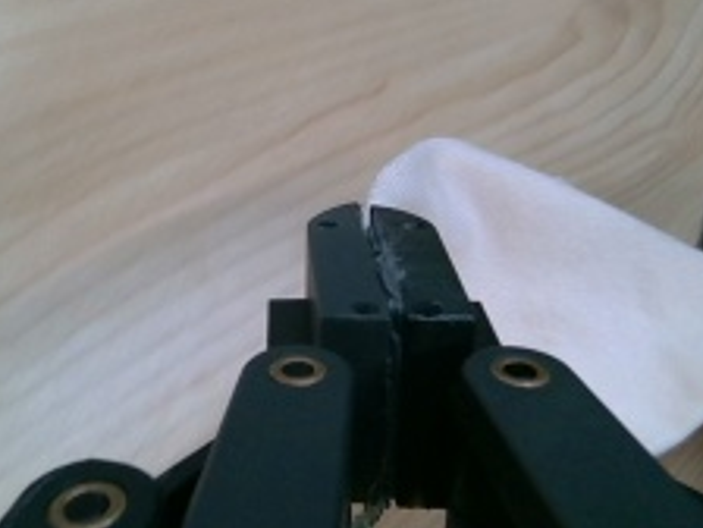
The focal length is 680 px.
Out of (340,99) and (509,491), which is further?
(340,99)

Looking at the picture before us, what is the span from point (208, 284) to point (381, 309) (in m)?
0.091

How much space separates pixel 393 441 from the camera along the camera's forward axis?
84 millimetres

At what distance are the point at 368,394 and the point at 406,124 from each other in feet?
0.528

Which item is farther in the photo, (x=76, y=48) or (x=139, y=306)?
(x=76, y=48)

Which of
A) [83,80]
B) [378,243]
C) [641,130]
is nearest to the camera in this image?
[378,243]

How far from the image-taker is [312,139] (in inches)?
8.11

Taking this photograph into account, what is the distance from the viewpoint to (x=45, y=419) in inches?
5.16

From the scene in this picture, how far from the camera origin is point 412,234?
0.101 metres

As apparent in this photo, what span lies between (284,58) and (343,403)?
0.571ft

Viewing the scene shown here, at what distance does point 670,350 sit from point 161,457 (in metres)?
0.108

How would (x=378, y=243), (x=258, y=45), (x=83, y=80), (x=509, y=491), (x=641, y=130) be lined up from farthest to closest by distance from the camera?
(x=641, y=130) > (x=258, y=45) > (x=83, y=80) > (x=378, y=243) > (x=509, y=491)

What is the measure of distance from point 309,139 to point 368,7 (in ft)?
0.266

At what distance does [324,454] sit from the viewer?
0.203 ft

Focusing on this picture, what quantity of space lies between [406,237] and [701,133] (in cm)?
26.1

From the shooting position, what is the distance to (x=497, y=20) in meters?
0.291

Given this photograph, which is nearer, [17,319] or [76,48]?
[17,319]

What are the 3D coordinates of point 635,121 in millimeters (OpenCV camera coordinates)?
(118, -60, 292)

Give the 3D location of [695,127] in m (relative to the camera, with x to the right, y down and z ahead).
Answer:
(0.151, -0.060, 0.311)

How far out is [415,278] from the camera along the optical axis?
8.9 centimetres

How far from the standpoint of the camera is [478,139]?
0.240 metres

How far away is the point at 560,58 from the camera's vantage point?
0.970 feet

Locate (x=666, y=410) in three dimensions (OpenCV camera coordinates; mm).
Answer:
(61, 29, 139)
